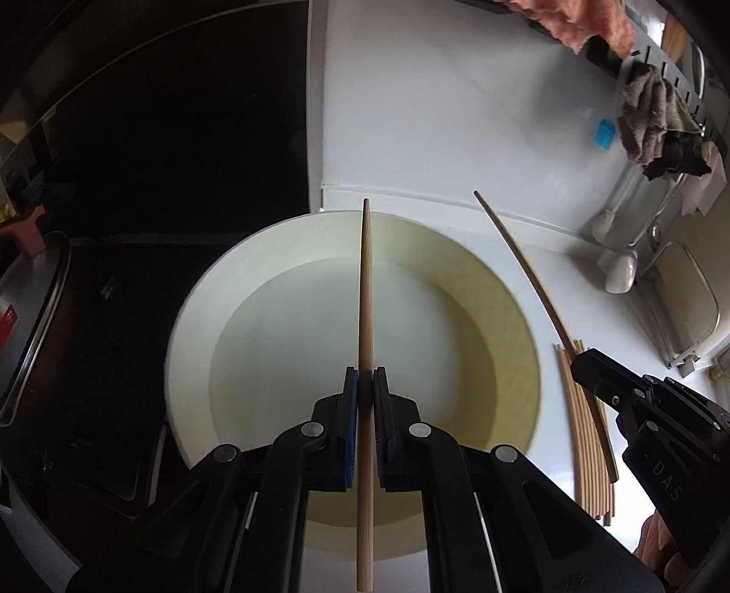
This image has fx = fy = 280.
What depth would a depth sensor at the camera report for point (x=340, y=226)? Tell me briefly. Somewhere near 11.0 in.
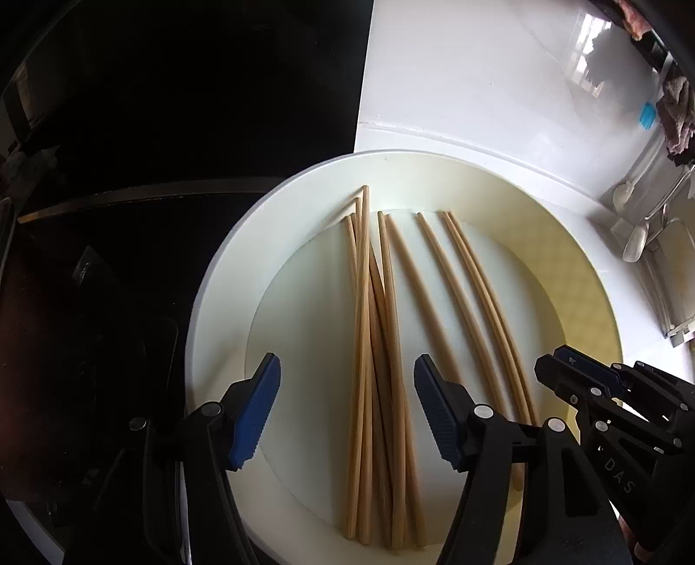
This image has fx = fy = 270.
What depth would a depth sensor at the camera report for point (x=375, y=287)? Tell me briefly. Somewhere near 7.1 in.
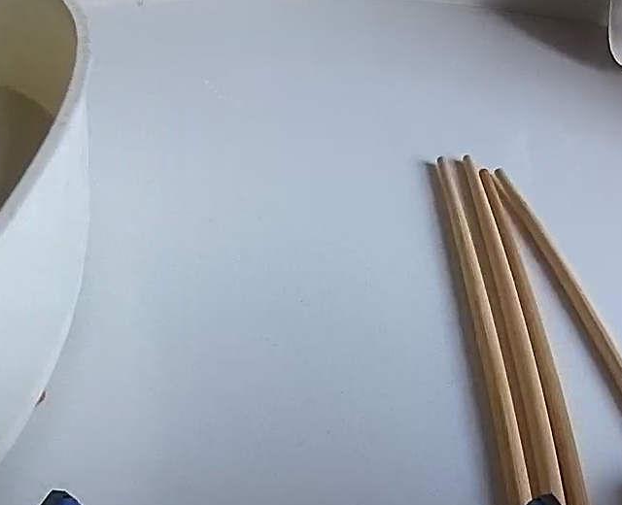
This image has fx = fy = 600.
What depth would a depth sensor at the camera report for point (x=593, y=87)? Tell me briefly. Somewhere near 13.2 in.
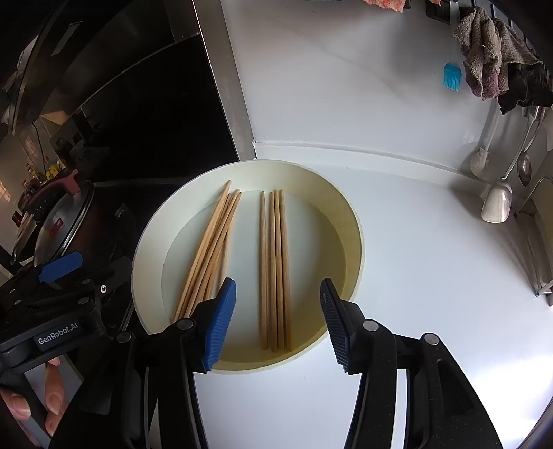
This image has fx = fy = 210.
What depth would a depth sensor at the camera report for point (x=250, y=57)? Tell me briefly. Somewhere near 10.5 in.
